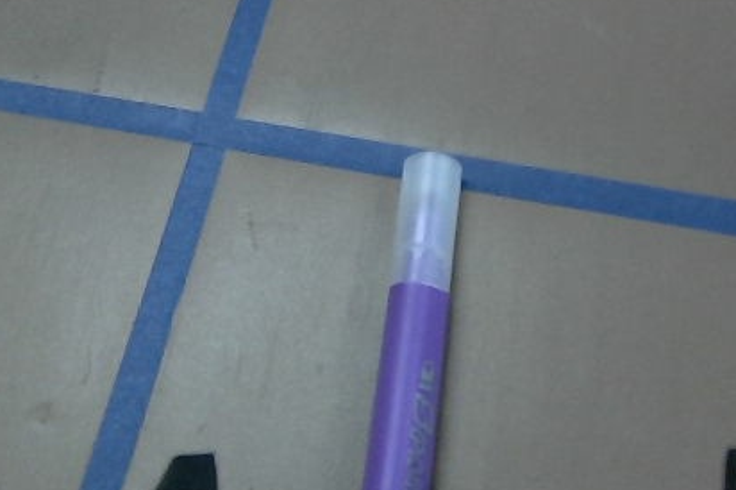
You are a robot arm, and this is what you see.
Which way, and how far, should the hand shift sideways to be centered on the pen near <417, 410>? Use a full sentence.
For the fingers to line up with the pen near <417, 410>, the hand should shift 0.01 m left.
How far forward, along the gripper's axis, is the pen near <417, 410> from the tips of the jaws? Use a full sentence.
In the pointing direction, the distance still to close between the jaws and the pen near <417, 410> is 0.03 m.
